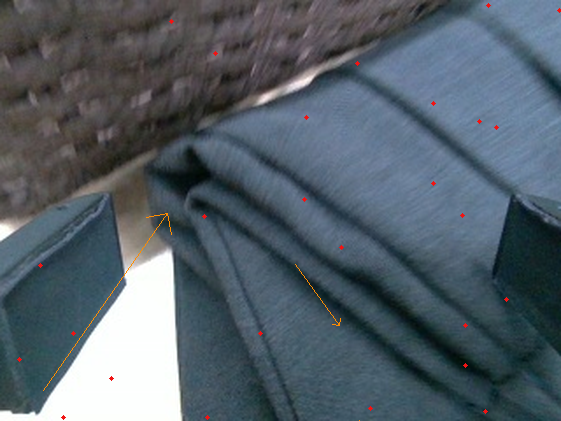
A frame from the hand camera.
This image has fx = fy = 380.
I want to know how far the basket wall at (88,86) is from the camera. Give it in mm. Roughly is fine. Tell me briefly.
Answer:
The camera is 102 mm from the basket wall at (88,86).
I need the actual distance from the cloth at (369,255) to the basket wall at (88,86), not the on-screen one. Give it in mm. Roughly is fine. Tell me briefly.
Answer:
I'd say 92 mm.
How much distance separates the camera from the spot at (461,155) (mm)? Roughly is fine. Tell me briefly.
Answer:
It's about 130 mm away.
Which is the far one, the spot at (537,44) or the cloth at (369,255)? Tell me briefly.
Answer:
That would be the spot at (537,44).
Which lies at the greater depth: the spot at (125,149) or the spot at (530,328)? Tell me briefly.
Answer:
I'd go with the spot at (125,149).
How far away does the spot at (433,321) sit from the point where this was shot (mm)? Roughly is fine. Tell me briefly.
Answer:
110 mm, roughly.
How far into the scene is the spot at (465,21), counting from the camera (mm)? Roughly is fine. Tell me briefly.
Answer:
Approximately 155 mm.
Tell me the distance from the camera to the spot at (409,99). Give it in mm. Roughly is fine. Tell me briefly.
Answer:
Roughly 137 mm.
